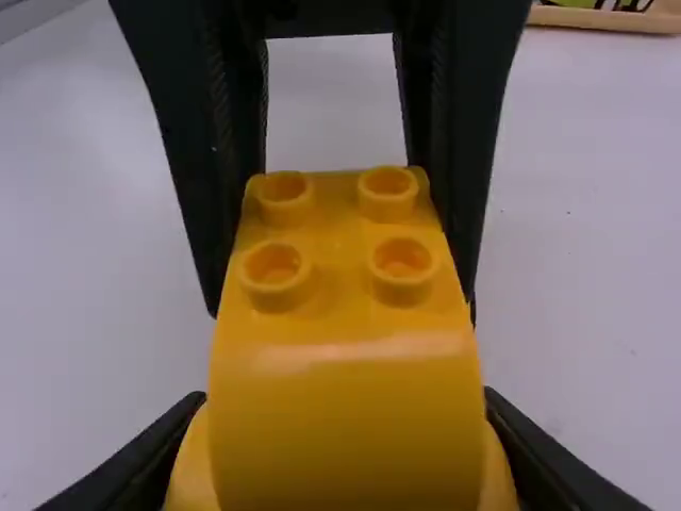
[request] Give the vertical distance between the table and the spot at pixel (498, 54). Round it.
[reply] It's 3 inches up.
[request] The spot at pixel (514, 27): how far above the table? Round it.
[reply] Its height is 3 inches.
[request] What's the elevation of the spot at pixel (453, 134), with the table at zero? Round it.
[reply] Its height is 3 inches.
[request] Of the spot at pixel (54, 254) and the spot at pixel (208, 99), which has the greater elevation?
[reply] The spot at pixel (208, 99) is higher.
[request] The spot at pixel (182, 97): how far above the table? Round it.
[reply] It's 3 inches up.
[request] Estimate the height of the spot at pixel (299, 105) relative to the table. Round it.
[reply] Its height is 0 inches.
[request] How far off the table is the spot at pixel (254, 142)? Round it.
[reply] Its height is 2 inches.
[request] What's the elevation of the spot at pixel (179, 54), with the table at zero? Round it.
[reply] It's 3 inches up.
